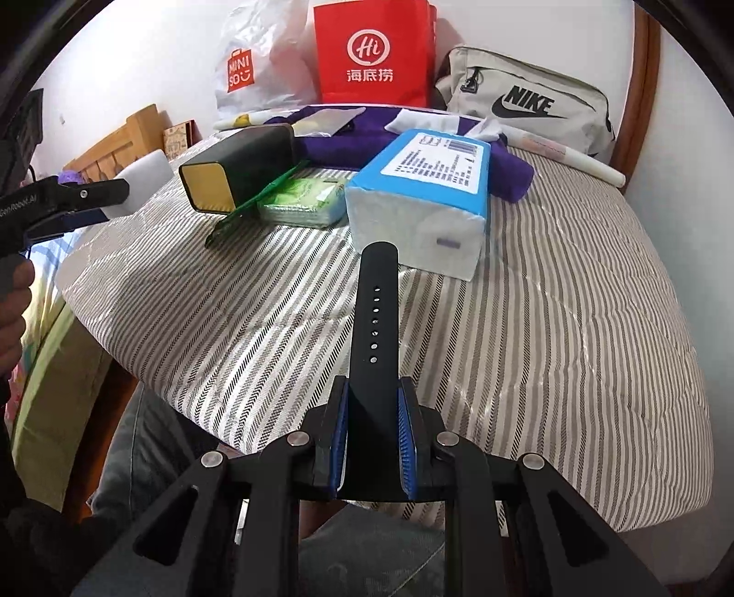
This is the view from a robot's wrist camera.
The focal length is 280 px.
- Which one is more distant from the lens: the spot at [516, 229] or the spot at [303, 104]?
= spot at [303, 104]
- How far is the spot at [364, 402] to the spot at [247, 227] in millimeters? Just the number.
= 209
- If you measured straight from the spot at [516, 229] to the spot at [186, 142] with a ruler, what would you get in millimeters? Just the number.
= 1027
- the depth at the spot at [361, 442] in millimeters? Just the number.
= 99
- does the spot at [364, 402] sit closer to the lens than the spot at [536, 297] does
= yes
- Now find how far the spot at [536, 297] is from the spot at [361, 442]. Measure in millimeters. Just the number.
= 163
